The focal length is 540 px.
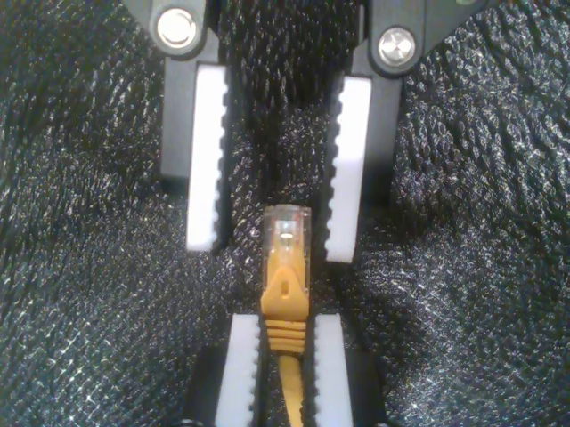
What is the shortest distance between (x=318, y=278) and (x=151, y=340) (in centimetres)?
12.2

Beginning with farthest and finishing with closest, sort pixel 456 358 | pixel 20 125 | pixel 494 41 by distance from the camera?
pixel 20 125
pixel 494 41
pixel 456 358

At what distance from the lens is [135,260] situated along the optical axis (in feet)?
1.26

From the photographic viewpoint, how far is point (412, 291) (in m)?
0.36

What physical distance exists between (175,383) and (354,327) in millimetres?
126

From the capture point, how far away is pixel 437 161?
0.37 meters

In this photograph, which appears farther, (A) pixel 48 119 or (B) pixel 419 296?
(A) pixel 48 119

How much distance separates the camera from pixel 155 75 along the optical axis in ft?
1.33

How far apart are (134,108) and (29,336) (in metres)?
0.18

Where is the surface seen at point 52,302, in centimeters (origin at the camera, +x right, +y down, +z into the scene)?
(-16.9, 6.5, 38.8)

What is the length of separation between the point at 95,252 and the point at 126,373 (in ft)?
0.29

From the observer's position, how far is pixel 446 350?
351 millimetres

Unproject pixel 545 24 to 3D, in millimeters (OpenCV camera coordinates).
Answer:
(176, -130, 378)

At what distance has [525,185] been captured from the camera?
0.36 meters

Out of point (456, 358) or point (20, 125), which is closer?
point (456, 358)

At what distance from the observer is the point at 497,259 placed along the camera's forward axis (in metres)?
0.36

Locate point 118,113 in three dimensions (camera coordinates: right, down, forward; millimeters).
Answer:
(-127, -73, 403)

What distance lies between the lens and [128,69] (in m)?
0.41

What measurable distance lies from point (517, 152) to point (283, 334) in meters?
0.29

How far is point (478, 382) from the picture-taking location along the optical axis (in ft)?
0.66

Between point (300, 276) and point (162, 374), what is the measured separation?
0.27m

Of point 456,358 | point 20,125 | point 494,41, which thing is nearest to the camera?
point 456,358
